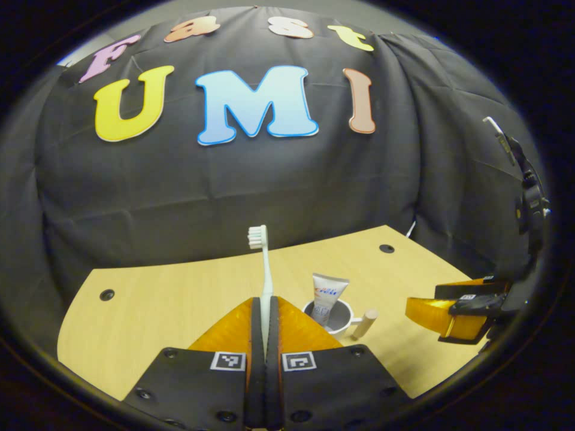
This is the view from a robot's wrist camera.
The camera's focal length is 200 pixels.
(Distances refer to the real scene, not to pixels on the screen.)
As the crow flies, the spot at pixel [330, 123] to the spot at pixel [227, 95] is 402 mm.
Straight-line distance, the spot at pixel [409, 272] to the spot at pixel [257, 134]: 709 mm.
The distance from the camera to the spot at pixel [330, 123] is 661 mm.
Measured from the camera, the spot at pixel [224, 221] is 665 mm away.
